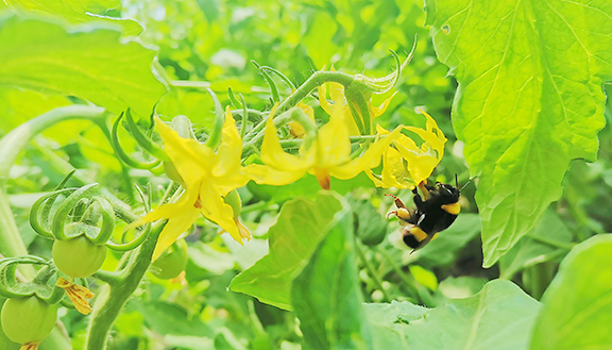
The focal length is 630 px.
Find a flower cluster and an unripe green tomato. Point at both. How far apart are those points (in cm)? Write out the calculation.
Flower cluster: pixel (288, 166), depth ~ 13.9 cm
Unripe green tomato: pixel (78, 256), depth ~ 15.2 cm
Difference in the image plane ~ 5.6 cm
Depth difference = 15.2 - 13.9 = 1.3 cm
Total distance = sqrt(difference in the image plane**2 + depth difference**2) = sqrt(5.6**2 + 1.3**2) = 5.7 cm
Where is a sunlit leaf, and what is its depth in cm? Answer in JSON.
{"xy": [288, 249], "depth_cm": 13.6}
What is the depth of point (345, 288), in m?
0.116
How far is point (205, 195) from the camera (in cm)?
14.7
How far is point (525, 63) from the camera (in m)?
0.200
